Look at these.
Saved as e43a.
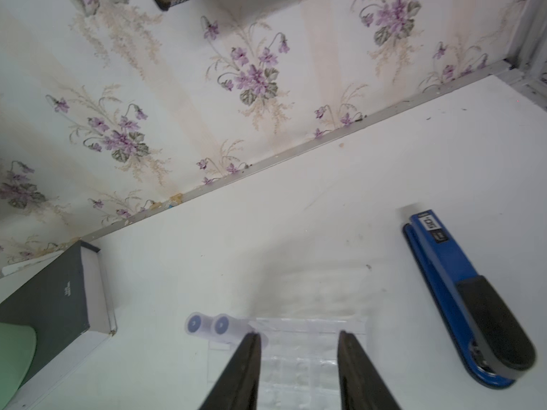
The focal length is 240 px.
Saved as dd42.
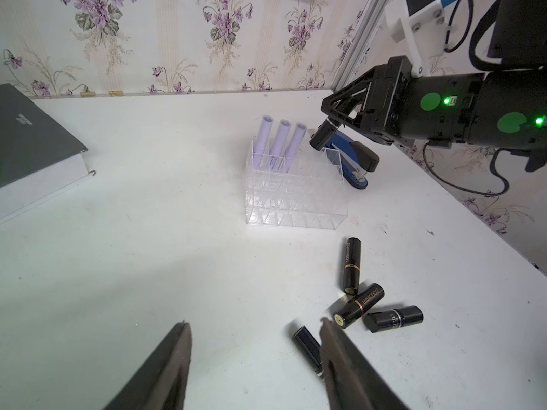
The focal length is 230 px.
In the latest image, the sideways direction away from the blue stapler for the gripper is left.
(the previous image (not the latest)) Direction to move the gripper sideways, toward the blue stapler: right.
